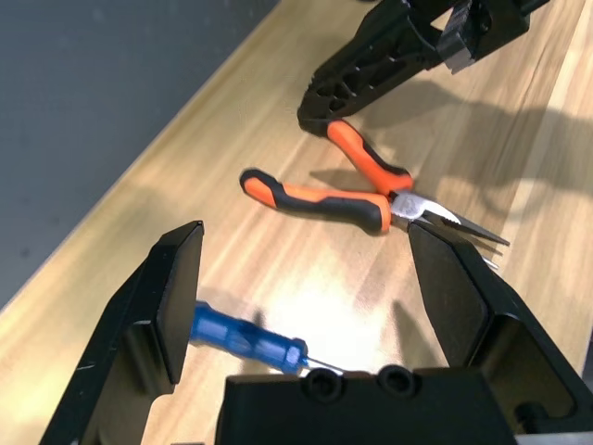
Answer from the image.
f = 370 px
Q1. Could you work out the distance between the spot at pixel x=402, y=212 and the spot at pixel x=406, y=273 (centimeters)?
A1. Approximately 3.8 cm

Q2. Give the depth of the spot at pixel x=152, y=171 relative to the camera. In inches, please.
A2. Approximately 10.7 in

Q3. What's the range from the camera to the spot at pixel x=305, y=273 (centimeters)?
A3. Approximately 22.8 cm

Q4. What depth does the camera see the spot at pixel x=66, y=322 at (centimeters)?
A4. Approximately 23.1 cm

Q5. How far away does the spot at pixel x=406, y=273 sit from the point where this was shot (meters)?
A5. Approximately 0.223 m

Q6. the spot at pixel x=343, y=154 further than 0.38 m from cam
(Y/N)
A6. N

